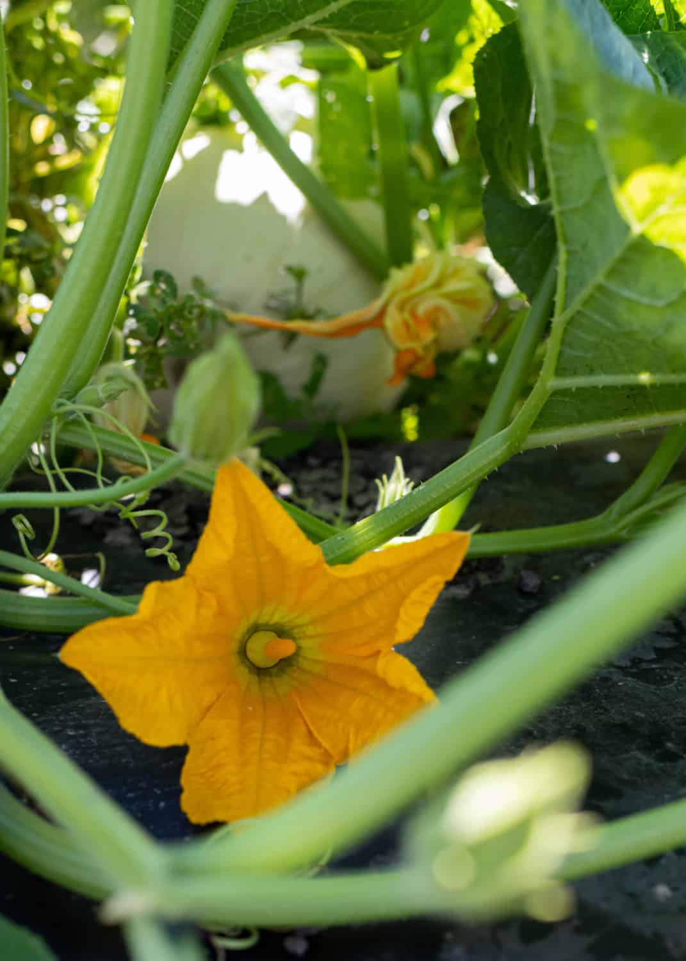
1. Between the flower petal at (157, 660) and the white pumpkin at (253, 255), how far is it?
0.465 m
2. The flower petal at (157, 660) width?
0.048 m
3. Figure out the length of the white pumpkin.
0.216 m
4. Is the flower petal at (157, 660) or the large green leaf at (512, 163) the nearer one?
The flower petal
